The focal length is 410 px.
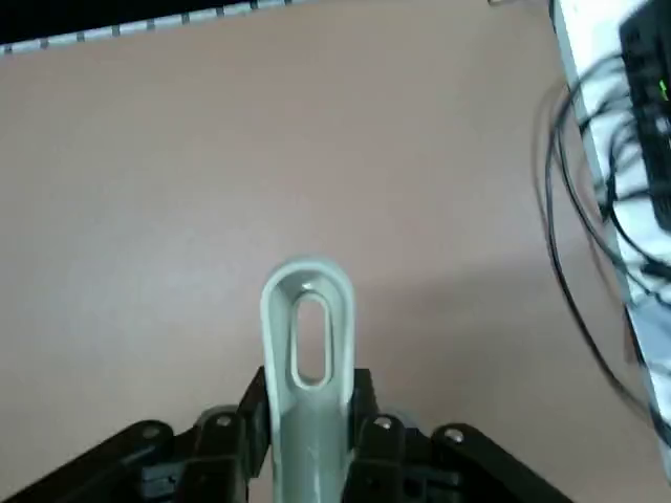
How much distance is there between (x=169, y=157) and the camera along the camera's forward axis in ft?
1.449

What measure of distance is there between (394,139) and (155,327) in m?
0.329

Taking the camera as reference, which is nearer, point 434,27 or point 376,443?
point 376,443

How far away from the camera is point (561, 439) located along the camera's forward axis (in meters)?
0.438

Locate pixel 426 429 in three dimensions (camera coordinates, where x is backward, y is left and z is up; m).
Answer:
(-0.431, -0.095, -0.183)

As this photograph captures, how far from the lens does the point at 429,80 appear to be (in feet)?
1.527

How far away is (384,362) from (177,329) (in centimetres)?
22.1

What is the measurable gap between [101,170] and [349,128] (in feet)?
0.900

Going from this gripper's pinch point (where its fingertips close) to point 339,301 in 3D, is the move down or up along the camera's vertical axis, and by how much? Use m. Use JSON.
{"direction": "up", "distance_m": 0.036}

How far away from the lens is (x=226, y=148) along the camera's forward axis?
0.446m

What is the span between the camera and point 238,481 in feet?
0.309

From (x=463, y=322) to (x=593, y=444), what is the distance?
19.5 cm

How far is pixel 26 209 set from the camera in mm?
428

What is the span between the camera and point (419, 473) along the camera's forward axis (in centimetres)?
9.7

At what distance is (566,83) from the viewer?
18.65 inches

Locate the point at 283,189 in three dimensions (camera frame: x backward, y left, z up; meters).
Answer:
(-0.445, 0.059, 0.075)

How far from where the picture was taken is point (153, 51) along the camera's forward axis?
1.482 feet

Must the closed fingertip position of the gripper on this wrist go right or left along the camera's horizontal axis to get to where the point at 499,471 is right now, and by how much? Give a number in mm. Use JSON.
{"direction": "right", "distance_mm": 44}

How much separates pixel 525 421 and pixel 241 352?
315 mm

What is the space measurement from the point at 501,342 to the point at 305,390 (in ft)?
1.170

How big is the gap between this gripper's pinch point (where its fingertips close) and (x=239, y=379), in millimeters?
295

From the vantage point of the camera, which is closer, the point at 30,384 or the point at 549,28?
the point at 30,384

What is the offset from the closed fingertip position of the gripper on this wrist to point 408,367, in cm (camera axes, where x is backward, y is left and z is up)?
(-28.0, -8.4, -6.7)

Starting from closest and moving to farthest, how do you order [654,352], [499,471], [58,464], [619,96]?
[499,471] → [58,464] → [654,352] → [619,96]

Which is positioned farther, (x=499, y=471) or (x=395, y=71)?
(x=395, y=71)

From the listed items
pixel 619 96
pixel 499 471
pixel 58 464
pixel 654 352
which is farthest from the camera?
pixel 619 96

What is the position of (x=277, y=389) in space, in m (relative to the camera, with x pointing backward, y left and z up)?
(-0.137, 0.020, -0.044)
